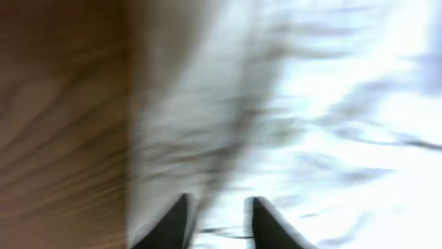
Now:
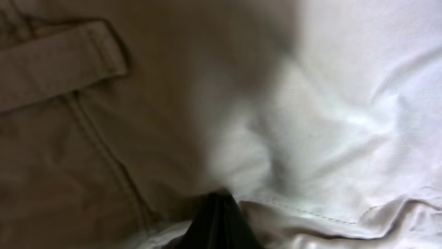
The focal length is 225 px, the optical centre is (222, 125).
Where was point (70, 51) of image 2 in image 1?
out of view
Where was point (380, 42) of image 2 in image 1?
out of view
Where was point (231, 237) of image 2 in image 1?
on the gripper
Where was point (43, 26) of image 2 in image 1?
out of view
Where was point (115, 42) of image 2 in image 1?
out of view
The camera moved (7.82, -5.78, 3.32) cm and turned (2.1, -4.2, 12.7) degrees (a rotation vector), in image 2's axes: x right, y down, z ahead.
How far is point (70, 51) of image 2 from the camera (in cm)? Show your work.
Same point in image 1: out of view, so can't triangulate
Depth by eye ≈ 7.4 cm
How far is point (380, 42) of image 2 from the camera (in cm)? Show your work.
Same point in image 1: out of view, so can't triangulate
Depth by eye ≈ 8.6 cm
